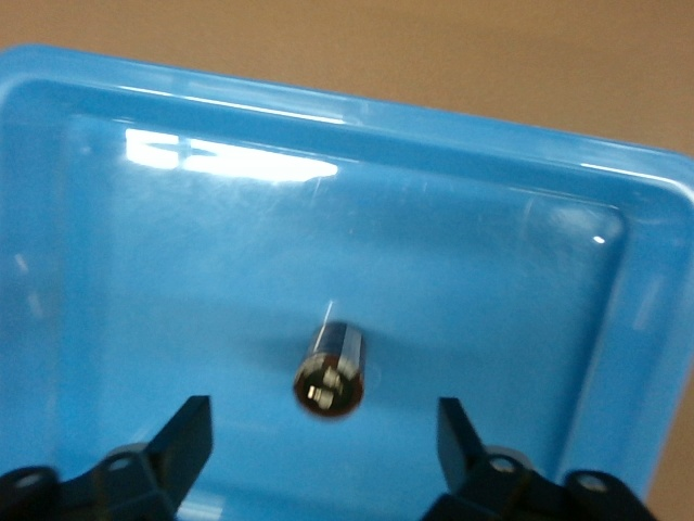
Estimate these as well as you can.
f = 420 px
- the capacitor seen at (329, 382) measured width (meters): 0.027
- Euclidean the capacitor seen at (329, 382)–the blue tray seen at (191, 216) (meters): 0.110
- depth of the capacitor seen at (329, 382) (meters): 0.171
